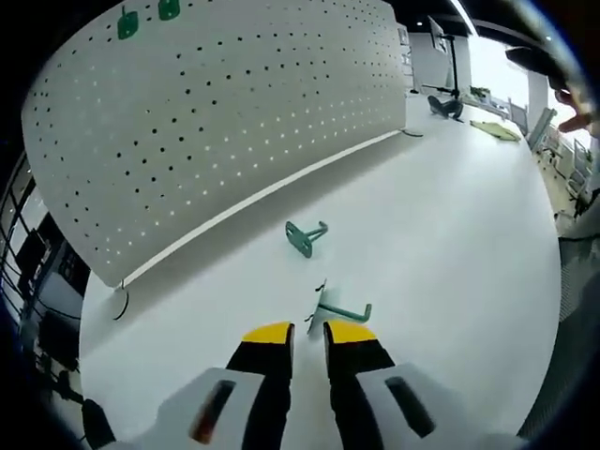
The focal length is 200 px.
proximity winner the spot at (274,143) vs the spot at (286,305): the spot at (286,305)
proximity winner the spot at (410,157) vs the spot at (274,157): the spot at (274,157)
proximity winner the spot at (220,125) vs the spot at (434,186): the spot at (220,125)
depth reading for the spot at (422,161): 11.6 inches
